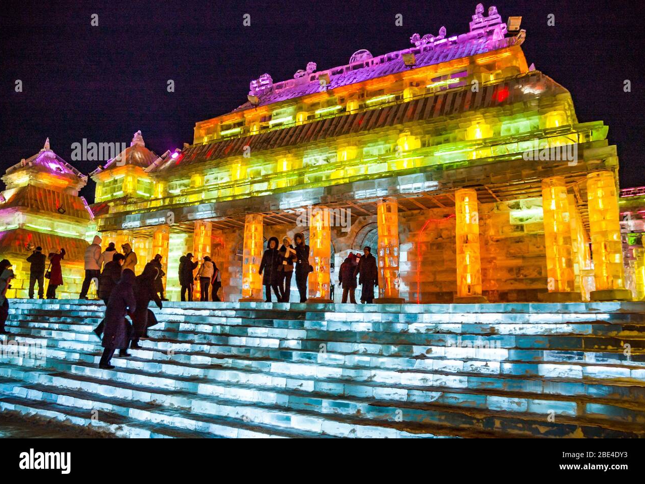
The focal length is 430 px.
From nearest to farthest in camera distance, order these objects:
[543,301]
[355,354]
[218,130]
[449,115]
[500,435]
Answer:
[500,435] < [355,354] < [543,301] < [449,115] < [218,130]

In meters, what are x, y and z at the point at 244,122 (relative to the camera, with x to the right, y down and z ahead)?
(-4.95, -7.60, 27.51)

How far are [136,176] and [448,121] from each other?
82.3 ft

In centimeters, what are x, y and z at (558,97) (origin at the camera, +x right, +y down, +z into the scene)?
(915, -560, 1676)

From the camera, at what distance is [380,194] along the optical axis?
56.3ft

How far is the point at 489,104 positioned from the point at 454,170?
4.52 meters

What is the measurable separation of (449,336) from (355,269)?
21.7 feet

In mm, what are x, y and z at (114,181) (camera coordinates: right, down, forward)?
(-16432, -4783, 34164)

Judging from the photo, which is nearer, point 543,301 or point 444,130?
point 543,301

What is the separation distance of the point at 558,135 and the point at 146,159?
97.5ft

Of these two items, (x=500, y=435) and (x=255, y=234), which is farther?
(x=255, y=234)

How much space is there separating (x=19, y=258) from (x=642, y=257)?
122ft

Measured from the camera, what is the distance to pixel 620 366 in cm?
673

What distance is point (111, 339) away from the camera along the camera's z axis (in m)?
8.81

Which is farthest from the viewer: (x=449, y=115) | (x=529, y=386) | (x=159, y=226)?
(x=159, y=226)

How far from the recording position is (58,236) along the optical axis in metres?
32.2

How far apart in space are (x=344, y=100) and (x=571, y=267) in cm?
1504

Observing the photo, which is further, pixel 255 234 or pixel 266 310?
pixel 255 234

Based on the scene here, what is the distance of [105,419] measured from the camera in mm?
6785

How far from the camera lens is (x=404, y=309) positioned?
1093cm

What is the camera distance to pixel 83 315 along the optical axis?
13917 millimetres

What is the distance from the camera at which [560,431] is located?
538 cm
